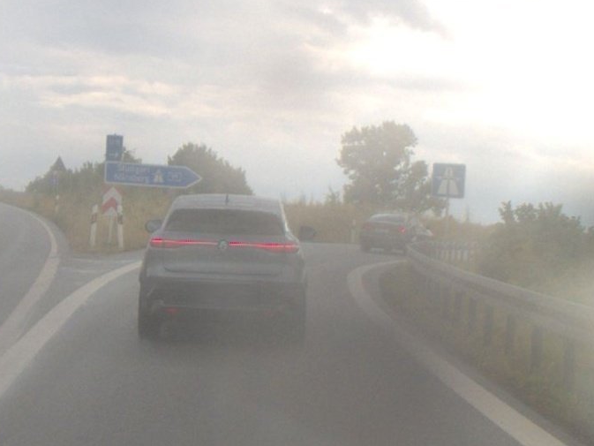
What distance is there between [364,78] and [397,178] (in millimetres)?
2606

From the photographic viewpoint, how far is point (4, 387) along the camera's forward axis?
35.8 feet

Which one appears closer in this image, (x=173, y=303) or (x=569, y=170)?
(x=173, y=303)

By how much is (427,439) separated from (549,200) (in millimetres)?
30444

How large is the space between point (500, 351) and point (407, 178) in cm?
2102

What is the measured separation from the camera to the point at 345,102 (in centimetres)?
3635

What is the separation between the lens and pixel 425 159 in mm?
36616

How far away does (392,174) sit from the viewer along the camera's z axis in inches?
1443

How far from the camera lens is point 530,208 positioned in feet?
127

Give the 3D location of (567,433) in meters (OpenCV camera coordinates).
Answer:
(1.81, 1.35, 9.76)

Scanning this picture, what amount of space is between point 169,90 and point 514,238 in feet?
31.6

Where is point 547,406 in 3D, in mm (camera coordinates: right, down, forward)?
(1950, 1367, 11294)

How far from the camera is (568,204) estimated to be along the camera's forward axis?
3613 centimetres

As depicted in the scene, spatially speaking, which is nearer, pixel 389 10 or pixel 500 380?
pixel 500 380

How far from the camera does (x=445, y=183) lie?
120ft

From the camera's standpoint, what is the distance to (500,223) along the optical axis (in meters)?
39.1

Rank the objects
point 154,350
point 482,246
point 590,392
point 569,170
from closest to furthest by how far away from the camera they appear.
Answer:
point 590,392 < point 154,350 < point 569,170 < point 482,246

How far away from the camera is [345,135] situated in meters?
36.5

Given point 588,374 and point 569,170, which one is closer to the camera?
point 588,374

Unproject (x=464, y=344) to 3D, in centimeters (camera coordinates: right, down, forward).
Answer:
(182, 126, 1569)

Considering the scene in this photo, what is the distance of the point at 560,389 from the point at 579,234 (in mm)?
26404

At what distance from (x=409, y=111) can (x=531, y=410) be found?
26.0 meters

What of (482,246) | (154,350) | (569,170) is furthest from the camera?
(482,246)
